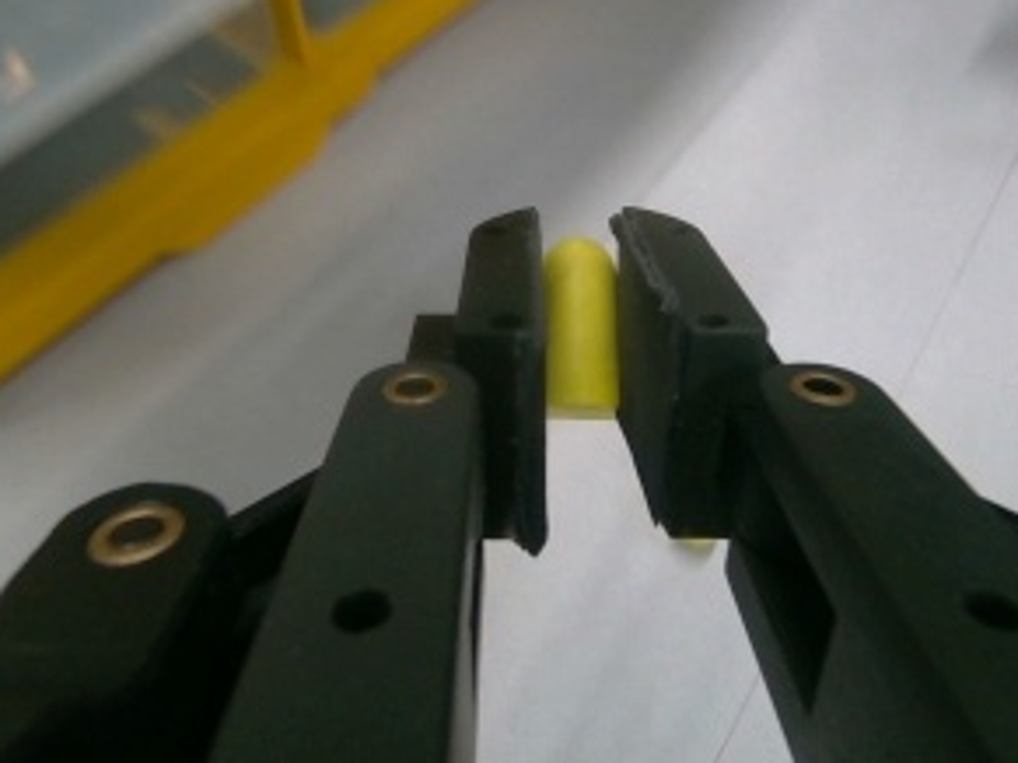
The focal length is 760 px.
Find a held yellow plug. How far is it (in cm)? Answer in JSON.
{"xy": [582, 334], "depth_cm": 11.2}
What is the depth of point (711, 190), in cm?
23.8
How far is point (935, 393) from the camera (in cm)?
20.5
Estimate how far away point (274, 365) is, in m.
0.196
